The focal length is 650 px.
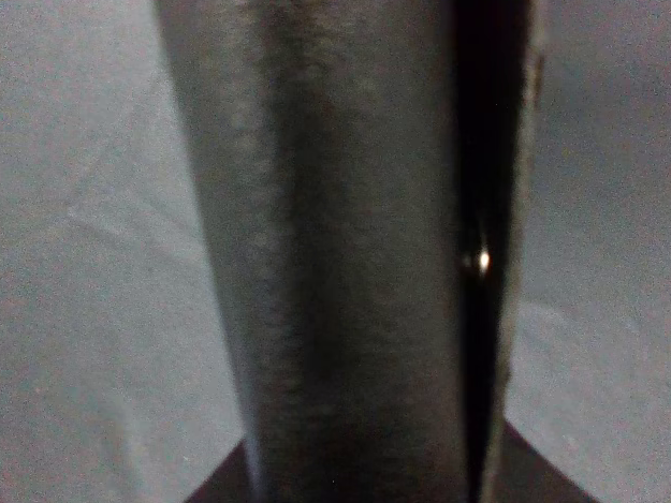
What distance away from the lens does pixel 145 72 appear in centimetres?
31.5

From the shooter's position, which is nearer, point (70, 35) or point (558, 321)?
point (558, 321)

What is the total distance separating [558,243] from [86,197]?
22.0 cm

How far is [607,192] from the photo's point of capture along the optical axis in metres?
0.28

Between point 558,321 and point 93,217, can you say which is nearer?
point 558,321

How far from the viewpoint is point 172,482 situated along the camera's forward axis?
301mm

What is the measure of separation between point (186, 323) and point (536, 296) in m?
0.16

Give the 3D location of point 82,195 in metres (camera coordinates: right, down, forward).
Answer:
(-0.121, -0.027, 0.316)

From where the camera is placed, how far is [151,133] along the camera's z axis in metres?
0.31

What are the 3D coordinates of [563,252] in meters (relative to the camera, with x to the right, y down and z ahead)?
(0.099, 0.000, 0.285)

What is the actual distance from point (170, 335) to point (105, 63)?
0.442 feet

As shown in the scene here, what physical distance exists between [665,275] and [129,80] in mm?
258

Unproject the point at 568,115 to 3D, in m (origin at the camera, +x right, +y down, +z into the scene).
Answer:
(0.102, -0.060, 0.287)

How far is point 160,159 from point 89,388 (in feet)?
0.37

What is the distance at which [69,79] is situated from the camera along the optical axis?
1.049ft

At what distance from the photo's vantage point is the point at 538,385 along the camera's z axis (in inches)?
11.12

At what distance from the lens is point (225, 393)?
300 millimetres

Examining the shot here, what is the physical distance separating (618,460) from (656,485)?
0.02 meters

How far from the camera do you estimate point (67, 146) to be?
1.043 ft

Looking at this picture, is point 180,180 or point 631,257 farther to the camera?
point 180,180

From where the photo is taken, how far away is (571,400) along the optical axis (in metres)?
0.28
